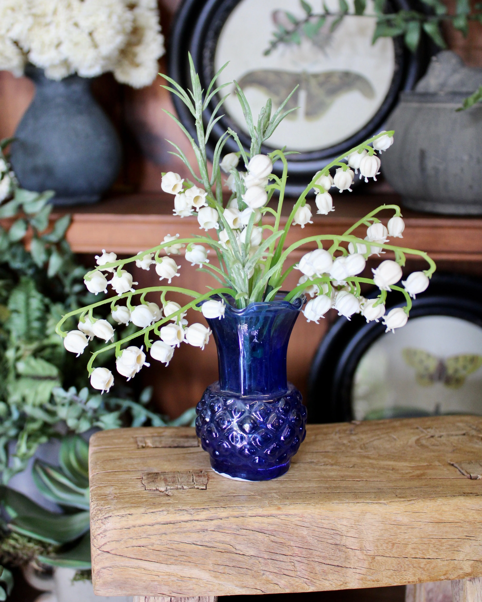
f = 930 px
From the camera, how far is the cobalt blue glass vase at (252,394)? roughly 0.776m
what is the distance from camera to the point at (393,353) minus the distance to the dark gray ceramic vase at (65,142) roughly 0.151m
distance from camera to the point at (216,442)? roughly 0.774m
